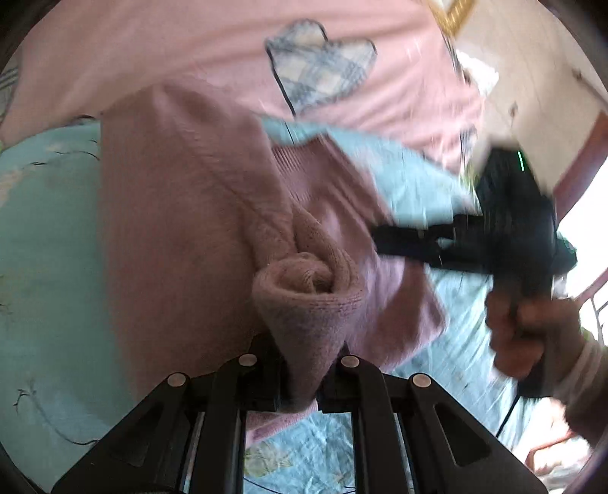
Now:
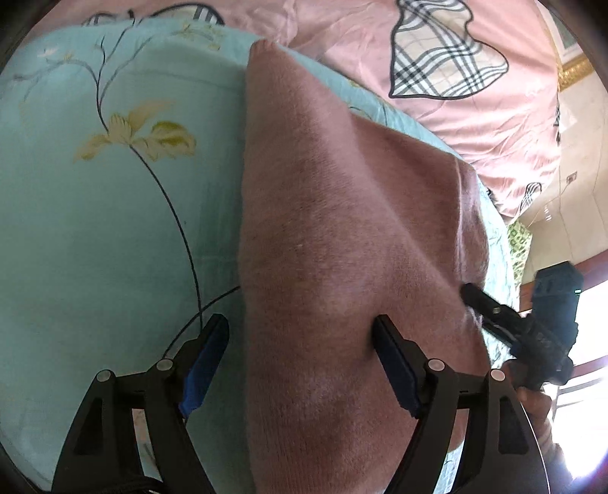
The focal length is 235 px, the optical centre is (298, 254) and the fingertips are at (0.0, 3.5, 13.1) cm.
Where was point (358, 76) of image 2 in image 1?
[264, 111]
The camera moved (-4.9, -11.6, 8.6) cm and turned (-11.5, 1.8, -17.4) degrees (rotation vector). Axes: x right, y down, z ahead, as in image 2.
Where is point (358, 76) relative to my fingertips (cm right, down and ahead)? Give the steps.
Match in image 1: (264, 111)
Lens distortion: too large to triangulate
Depth ≈ 20.0 cm
Right of the camera ≈ 6.7 cm
Down from the camera ≈ -19.9 cm
Offset = (right, down, depth) − fingertips = (6.7, -19.9, 20.0) − (0.0, 3.5, 13.1) = (6.7, -23.4, 6.9) cm
If I closed now, would that point be between the fingertips? no
